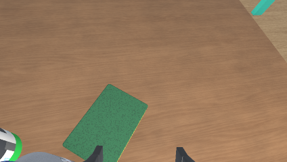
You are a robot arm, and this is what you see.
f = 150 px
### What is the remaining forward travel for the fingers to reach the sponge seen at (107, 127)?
Still 0.063m.

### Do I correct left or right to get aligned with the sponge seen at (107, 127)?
My answer: left.

